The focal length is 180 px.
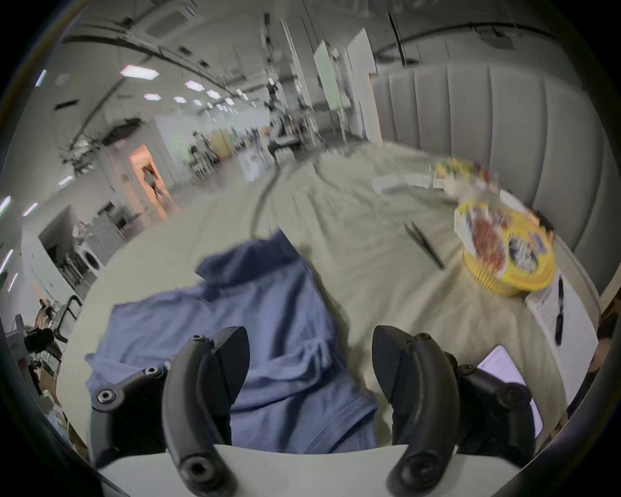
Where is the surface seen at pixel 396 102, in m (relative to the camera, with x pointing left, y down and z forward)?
(-0.355, -0.605, 0.545)

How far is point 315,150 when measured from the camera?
314.6 centimetres

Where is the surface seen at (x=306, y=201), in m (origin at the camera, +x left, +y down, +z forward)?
(0.010, -0.121, 0.464)

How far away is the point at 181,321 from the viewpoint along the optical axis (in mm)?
267

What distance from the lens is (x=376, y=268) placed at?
0.258 m

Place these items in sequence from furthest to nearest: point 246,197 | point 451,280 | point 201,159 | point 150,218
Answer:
point 201,159, point 150,218, point 246,197, point 451,280

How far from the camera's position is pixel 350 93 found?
8.290 ft

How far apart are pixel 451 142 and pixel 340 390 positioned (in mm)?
686

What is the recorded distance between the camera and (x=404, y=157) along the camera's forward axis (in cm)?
54.1

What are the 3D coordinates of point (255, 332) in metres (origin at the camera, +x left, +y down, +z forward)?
(0.075, 0.114, 0.226)

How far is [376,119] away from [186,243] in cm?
101.0

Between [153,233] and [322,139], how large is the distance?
4.115 m

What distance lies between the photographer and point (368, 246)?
0.294m

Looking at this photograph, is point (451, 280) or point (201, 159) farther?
point (201, 159)

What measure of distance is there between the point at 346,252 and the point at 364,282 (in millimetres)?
67

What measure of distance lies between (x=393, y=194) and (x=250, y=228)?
1.154 ft

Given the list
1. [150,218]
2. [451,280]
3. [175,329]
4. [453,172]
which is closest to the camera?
[451,280]

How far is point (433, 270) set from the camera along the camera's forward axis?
0.739 feet

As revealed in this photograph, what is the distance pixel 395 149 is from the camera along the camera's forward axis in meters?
0.628

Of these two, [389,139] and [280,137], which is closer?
[389,139]

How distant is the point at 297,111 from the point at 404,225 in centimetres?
408.8

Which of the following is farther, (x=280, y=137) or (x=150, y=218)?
(x=150, y=218)

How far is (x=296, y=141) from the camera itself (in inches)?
129.06
